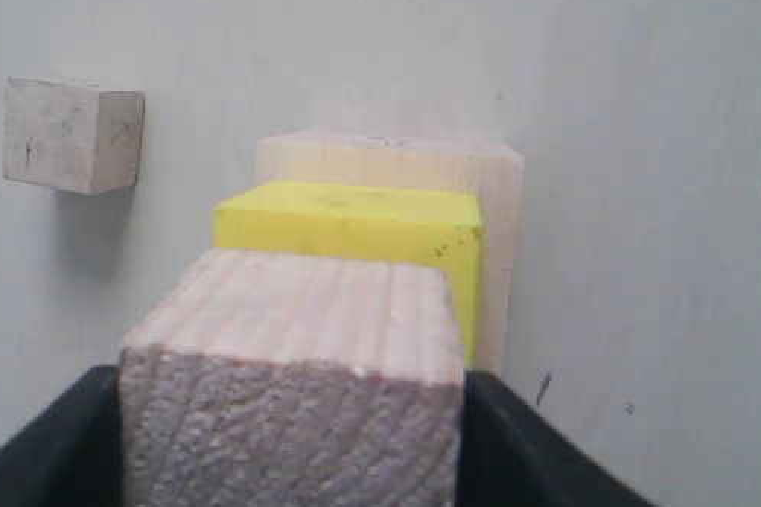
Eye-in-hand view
Prompt: Planning a pinch grasp on the smallest cube @ x=75, y=134: how wide is it in millimetres?
Response: 53 millimeters

Prompt: The smallest cube @ x=75, y=134 is how far from the small cube @ x=294, y=455 in millimetres?
Response: 211 millimeters

Prompt: What distance separates the yellow cube @ x=355, y=236 from the pale cube @ x=495, y=181 in millimetres?
Response: 68 millimeters

